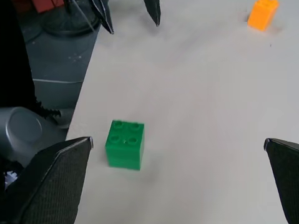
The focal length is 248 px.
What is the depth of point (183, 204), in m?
0.223
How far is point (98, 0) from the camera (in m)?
0.323
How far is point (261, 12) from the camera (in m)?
0.419
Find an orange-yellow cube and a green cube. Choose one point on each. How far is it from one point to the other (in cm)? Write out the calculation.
Orange-yellow cube: pixel (262, 13), depth ≈ 42.0 cm
Green cube: pixel (123, 145), depth ≈ 21.0 cm
Gap in the image plane ≈ 29.5 cm
Depth gap = 42.0 − 21.0 = 21.0 cm
Distance = √(gap in the image plane² + depth gap²) = √(29.5² + 21.0²) = 36.2 cm
